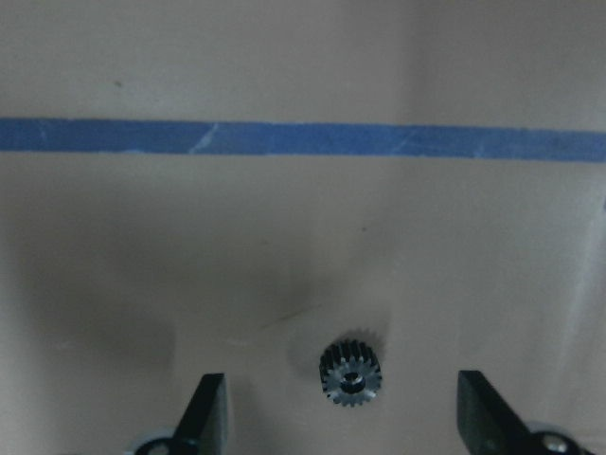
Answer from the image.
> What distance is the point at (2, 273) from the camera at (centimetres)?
Roughly 14.5 cm
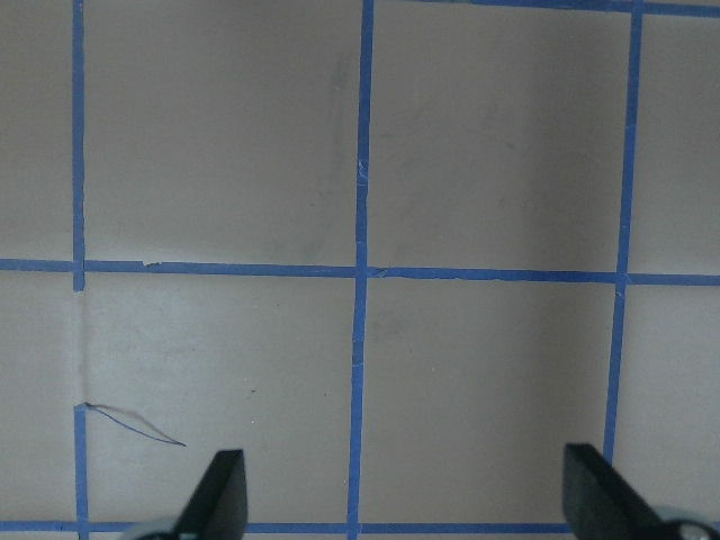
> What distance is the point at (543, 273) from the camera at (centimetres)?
Roughly 47.6 cm
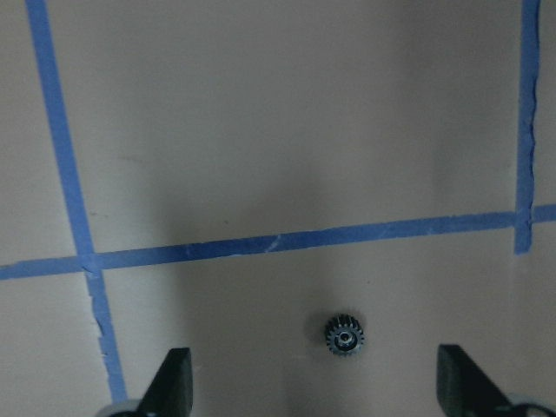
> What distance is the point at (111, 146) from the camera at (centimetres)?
Roughly 21.2 cm
